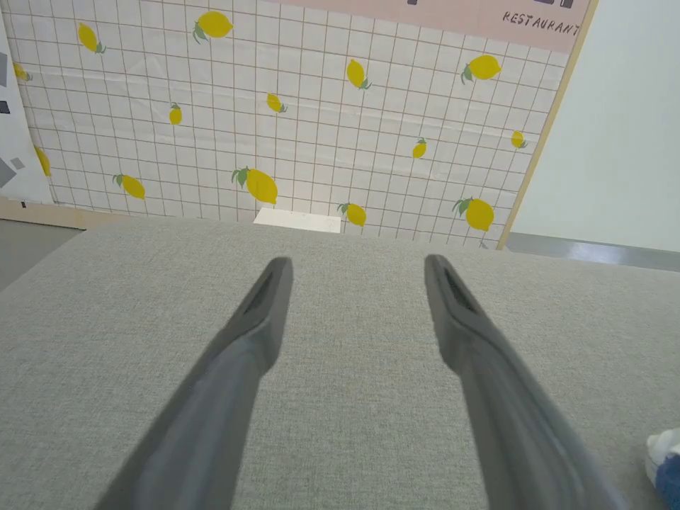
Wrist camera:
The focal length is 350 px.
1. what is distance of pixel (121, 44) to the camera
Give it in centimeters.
about 70.9 cm
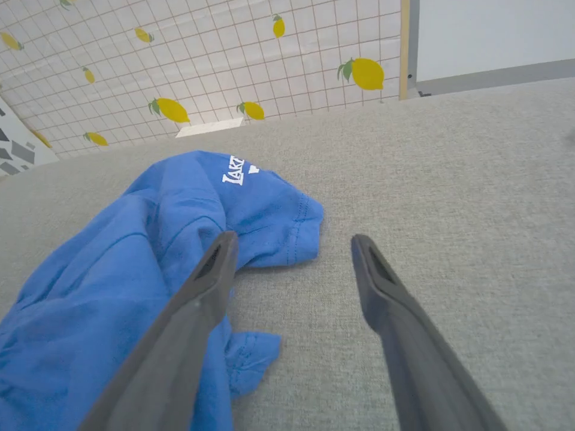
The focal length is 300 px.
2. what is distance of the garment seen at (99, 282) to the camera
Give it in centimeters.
about 14.8 cm
